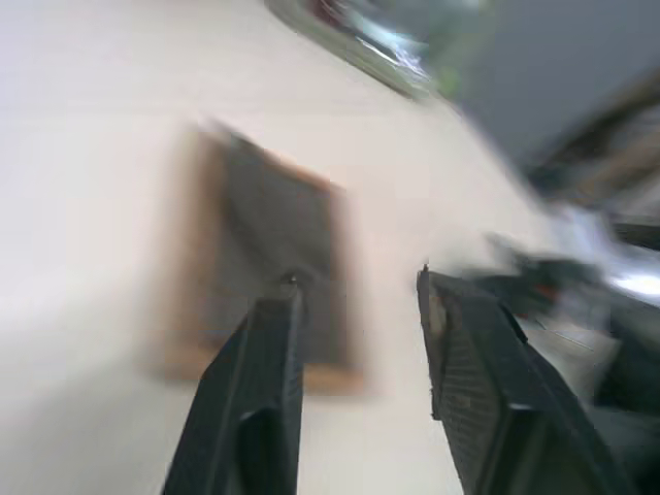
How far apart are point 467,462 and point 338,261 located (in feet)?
0.736

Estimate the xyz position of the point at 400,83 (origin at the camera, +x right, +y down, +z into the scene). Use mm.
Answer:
(97, -229, 559)

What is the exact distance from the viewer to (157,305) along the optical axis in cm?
19.5

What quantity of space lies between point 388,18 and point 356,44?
0.162ft

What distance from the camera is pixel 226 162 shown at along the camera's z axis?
0.279 metres

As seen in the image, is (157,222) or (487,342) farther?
(157,222)

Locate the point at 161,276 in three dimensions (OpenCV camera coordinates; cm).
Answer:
(-8.5, 1.4, 20.4)

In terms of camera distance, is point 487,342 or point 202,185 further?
point 202,185

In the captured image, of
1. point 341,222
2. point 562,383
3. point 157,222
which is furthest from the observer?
point 341,222

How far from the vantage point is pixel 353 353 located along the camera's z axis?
253 millimetres

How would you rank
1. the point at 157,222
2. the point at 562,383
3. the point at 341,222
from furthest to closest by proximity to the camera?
the point at 341,222 > the point at 157,222 > the point at 562,383

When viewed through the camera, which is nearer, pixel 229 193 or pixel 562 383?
pixel 562 383

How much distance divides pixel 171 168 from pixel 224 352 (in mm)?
204

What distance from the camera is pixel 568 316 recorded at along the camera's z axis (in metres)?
0.318

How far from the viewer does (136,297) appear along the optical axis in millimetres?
191

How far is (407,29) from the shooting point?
51.5 centimetres

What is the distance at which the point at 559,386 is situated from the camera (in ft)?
0.210

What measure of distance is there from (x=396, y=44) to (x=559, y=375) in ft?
1.769

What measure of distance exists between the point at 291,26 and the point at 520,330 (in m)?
0.511

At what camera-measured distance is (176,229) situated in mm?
225

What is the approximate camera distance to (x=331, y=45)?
0.511 metres

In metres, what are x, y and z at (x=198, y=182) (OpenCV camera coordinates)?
(-0.082, -0.042, 0.255)
